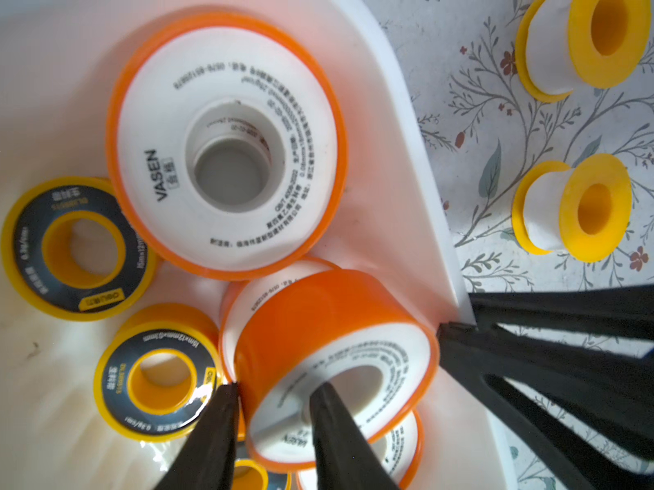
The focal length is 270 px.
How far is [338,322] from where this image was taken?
7.6 centimetres

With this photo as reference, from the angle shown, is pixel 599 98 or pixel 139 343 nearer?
pixel 139 343

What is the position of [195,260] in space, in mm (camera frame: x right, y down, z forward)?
(-39, 4, 76)

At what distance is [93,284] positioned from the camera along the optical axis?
0.098m

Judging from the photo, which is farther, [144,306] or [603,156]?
[603,156]

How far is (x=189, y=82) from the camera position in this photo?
0.069 metres

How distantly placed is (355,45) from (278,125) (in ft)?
0.100

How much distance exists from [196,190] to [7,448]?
10.7cm

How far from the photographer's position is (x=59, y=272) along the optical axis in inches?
3.64

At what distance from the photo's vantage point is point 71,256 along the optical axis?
9.9cm

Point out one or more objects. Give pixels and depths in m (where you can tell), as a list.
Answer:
- orange sealing tape spools (316, 313)
- yellow spools (620, 199)
- storage box (406, 140): 0.087 m

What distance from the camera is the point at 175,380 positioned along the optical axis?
0.121m

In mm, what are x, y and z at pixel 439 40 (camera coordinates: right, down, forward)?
(57, -101, 156)

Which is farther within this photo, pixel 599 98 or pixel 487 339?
pixel 599 98

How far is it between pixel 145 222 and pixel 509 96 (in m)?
0.202

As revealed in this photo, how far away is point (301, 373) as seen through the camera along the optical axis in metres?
0.072

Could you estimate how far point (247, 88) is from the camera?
0.247 ft

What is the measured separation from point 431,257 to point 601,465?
0.063m
